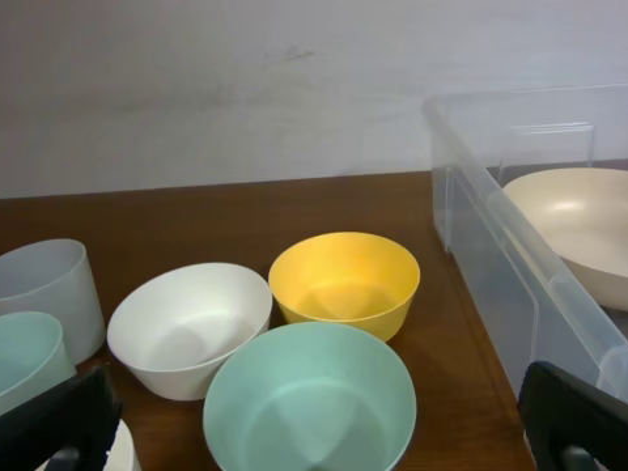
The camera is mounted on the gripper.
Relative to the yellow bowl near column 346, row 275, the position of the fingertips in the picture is lower.
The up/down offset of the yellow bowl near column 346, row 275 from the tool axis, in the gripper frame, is 14 centimetres down.
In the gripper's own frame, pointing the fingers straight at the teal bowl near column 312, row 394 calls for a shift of 1 centimetre to the left and 15 centimetres down.
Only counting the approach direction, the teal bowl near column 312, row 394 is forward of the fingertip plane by 14 centimetres.
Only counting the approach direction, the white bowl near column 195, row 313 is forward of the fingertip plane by 23 centimetres.
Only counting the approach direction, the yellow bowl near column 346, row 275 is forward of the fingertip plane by 27 centimetres.
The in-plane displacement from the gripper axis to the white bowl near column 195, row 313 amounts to 11 centimetres to the left and 15 centimetres down.
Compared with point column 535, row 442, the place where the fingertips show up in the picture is higher.
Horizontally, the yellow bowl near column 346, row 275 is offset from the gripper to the right.
